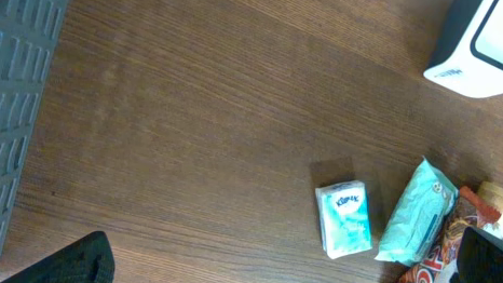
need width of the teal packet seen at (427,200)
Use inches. 2.1 inches
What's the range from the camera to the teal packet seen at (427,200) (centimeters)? 40.0 centimeters
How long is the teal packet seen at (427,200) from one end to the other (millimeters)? 115 millimeters
